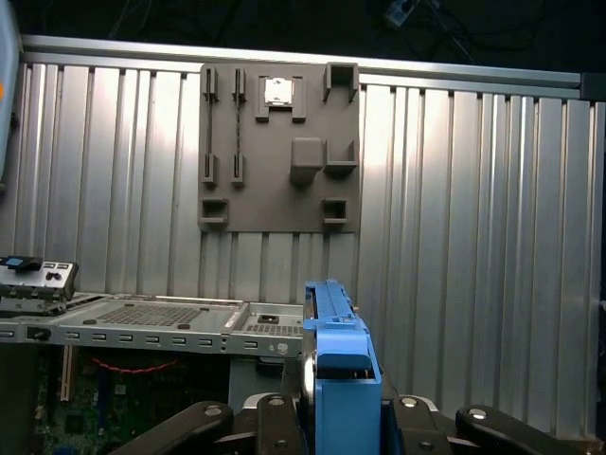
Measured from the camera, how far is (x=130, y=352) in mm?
319

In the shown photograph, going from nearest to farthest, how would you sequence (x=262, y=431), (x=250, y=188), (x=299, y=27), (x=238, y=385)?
(x=262, y=431) < (x=238, y=385) < (x=250, y=188) < (x=299, y=27)

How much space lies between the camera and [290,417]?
3.98 inches

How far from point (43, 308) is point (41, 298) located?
10mm

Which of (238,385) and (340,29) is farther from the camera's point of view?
(340,29)

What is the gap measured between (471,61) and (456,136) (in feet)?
3.504

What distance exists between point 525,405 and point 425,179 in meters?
0.328

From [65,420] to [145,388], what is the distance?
104 mm

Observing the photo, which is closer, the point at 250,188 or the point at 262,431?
the point at 262,431

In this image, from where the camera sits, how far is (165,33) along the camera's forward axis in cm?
133.3

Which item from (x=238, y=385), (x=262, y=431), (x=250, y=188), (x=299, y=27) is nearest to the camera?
(x=262, y=431)

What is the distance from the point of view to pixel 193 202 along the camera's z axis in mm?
489

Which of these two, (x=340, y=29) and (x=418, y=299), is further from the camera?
(x=340, y=29)

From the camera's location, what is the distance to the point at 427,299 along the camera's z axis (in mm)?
494

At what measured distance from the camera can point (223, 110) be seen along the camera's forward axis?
48.0 cm

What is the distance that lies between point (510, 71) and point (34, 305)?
632 millimetres

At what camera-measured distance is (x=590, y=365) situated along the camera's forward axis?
19.63 inches

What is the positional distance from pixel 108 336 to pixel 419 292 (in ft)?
1.202

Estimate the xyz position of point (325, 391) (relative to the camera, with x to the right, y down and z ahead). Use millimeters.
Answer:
(7, 47, 111)

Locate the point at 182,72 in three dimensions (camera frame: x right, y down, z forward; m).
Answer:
(-0.160, -0.211, 0.492)

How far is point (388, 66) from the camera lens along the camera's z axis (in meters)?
0.504

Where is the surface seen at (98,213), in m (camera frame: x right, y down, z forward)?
(-0.266, -0.024, 0.485)

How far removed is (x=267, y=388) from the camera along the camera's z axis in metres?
0.327
